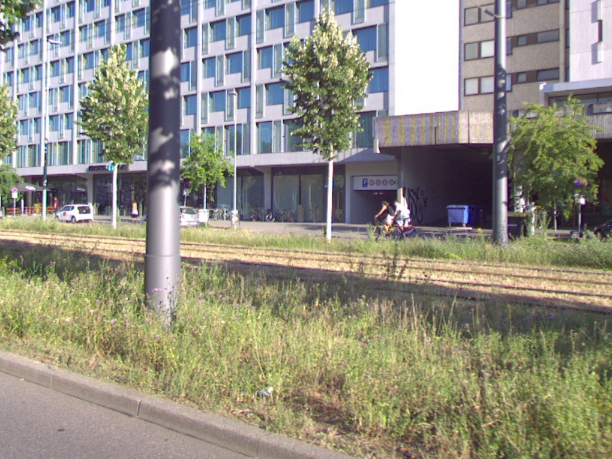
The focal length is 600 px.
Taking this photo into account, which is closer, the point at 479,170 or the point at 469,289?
the point at 469,289

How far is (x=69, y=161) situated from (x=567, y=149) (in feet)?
155

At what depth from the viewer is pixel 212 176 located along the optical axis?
127 feet

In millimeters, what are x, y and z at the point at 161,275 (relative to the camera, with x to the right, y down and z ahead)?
(-2469, 764, 10130)

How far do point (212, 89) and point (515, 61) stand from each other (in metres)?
23.5

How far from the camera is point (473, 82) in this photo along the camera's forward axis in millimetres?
48284

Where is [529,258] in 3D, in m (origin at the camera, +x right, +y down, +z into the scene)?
(4.82, 0.59, 13.60)

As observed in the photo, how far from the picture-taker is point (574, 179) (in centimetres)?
3034

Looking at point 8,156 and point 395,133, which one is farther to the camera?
point 395,133

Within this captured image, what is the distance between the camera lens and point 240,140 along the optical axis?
151ft

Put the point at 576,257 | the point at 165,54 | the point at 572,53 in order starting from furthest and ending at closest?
the point at 572,53 → the point at 576,257 → the point at 165,54

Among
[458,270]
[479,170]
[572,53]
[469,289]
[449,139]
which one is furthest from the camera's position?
[479,170]

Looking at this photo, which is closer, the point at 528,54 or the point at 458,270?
the point at 458,270

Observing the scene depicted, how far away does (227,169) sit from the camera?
1574 inches

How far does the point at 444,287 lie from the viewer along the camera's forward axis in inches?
370

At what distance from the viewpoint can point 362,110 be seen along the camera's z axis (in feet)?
57.9

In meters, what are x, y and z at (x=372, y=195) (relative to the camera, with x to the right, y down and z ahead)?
(4.63, -2.38, 42.91)

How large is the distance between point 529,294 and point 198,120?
42.3 meters

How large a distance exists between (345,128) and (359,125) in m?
0.43

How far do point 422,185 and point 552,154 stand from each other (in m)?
14.5

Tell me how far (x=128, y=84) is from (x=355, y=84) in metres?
10.2

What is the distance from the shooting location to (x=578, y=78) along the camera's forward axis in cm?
4172

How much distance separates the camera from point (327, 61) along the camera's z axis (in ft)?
55.7
